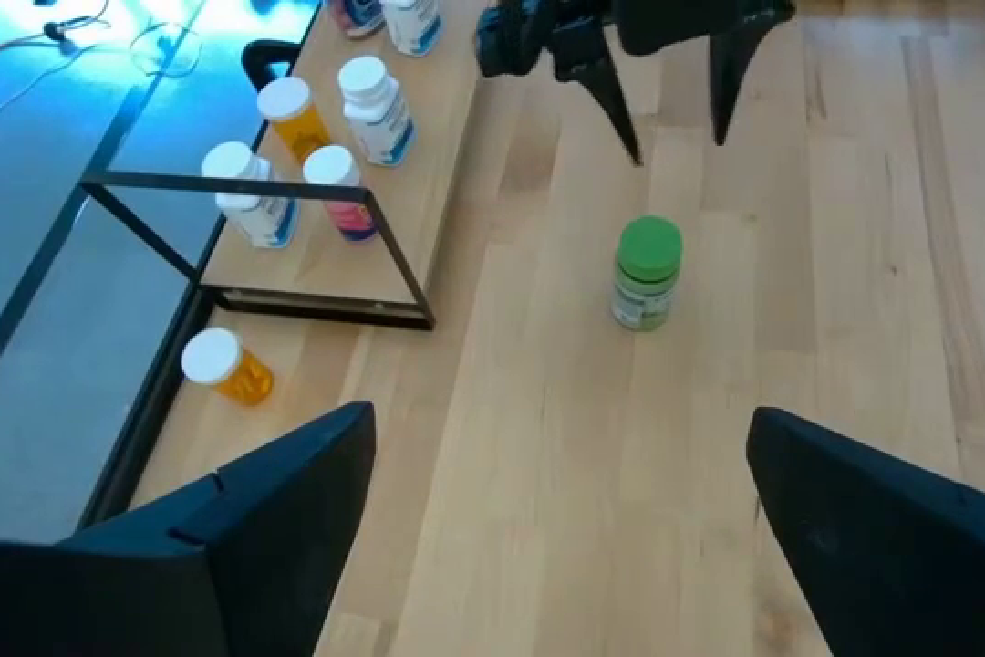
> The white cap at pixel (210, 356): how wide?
1.8 inches
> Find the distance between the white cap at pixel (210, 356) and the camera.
17.5 inches
